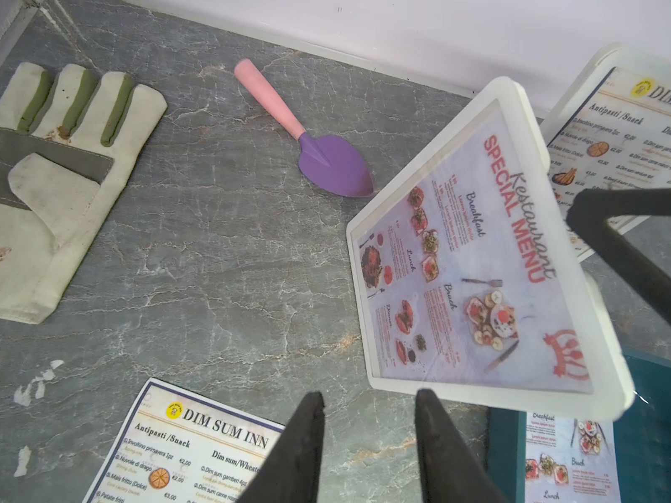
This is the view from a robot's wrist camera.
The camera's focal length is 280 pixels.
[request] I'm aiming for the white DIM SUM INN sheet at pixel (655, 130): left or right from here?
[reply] Right.
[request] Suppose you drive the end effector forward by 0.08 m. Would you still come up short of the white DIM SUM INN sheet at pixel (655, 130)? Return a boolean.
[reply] True
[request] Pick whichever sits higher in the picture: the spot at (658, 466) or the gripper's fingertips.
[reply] The gripper's fingertips.
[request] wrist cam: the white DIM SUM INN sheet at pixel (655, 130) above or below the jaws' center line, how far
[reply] Up: 0.064 m.
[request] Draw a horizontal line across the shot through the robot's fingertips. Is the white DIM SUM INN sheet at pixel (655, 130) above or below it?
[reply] Above.
